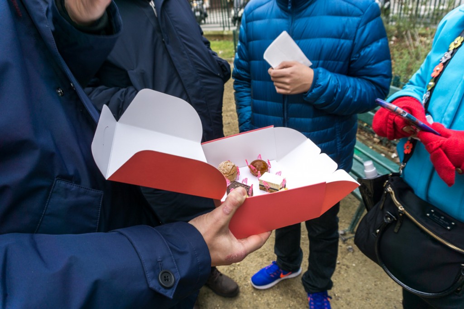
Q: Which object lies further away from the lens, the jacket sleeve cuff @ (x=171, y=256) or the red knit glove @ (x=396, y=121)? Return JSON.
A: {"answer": "red knit glove"}
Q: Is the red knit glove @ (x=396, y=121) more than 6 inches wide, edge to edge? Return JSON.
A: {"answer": false}
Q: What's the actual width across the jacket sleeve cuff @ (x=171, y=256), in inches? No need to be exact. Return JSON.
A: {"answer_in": 6}
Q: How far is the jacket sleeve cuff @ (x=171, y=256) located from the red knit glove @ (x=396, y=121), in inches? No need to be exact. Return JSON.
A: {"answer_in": 22}
